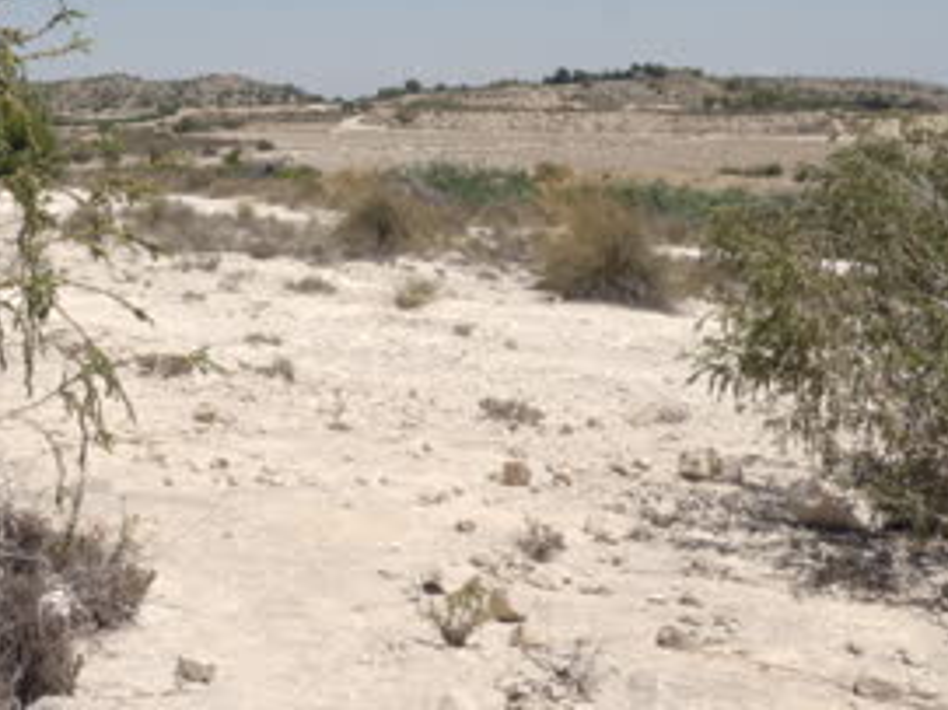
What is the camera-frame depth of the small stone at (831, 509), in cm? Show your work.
Opposite edges: (783, 504), (867, 522)
Physical span parallel to the image plane ≈ 40.6 cm
Apparent span = sqrt((867 - 783)^2 + (522 - 504)^2) = 86 px
Focal length ≈ 1380 px
Depth = focal length * physical span / apparent span = 1380 * 40.6 / 86 = 651.5 cm
